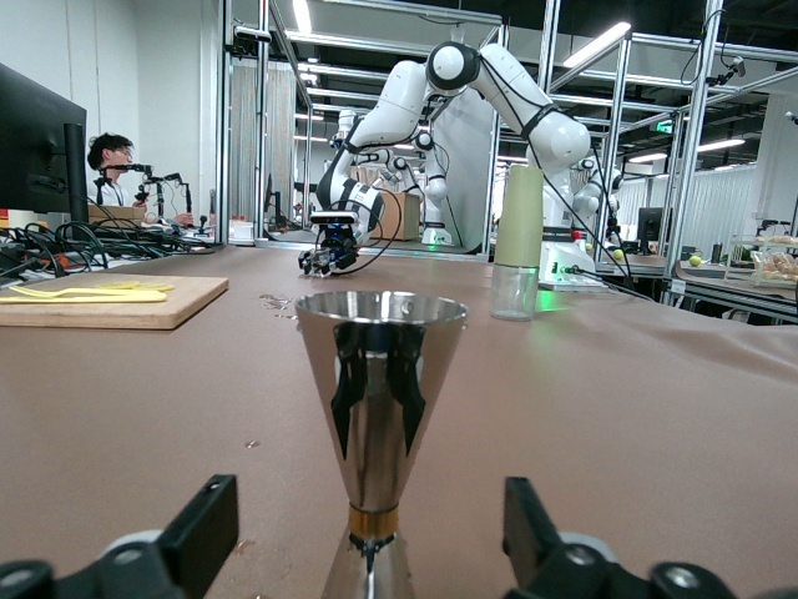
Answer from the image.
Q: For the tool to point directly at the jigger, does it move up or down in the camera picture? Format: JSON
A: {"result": "up"}
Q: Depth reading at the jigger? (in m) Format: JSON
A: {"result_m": 0.113}
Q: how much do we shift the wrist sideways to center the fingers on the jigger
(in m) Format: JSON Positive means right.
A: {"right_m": 0.005}
